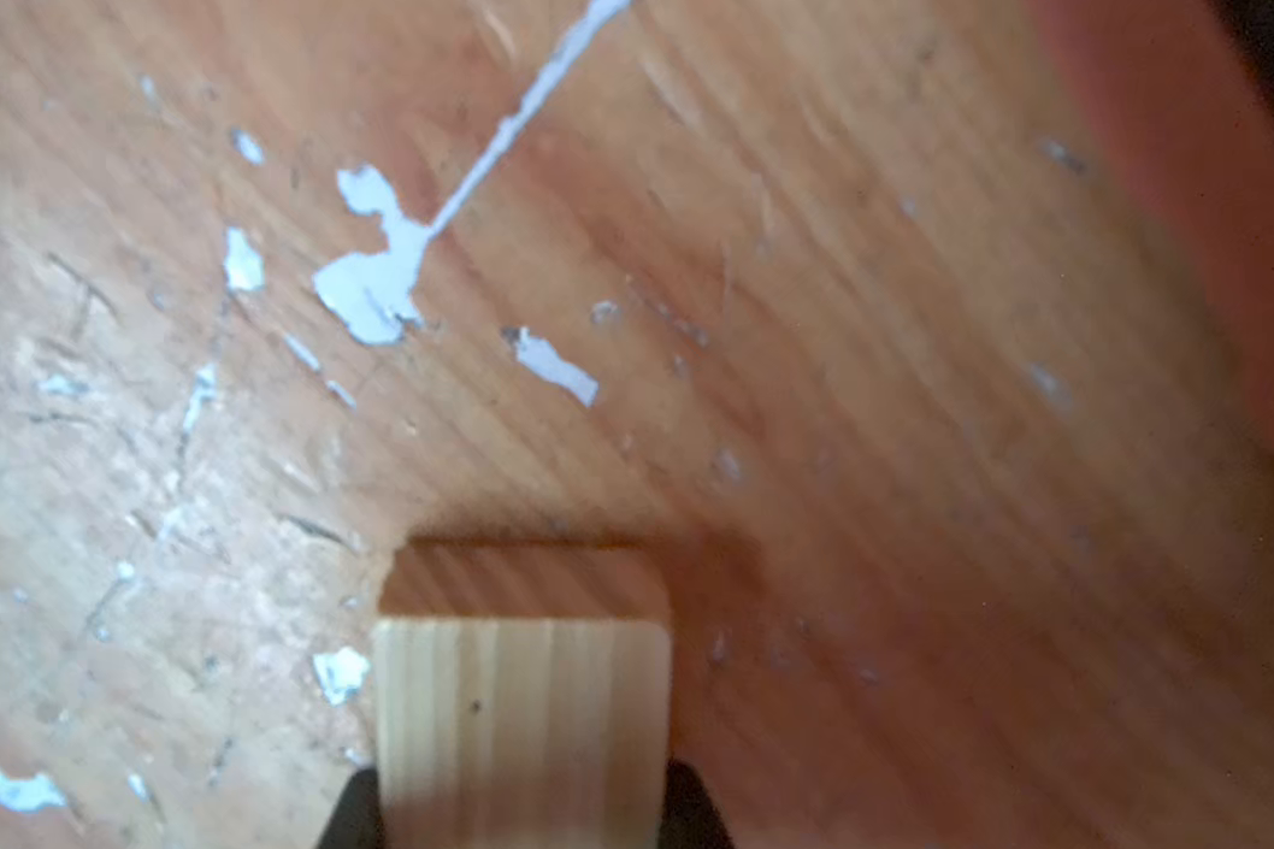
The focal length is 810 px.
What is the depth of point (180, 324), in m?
0.090
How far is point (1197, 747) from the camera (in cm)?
9.9
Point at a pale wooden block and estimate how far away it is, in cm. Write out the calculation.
Location: (520, 649)
Edges: (385, 820), (658, 820)
Size in the image = 658 - 385 = 273 px
Physical size ~ 2.7 cm
Distance = focal length * physical size / size in the image = 810 * 2.7 / 273 = 8.0 cm
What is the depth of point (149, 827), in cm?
10.5
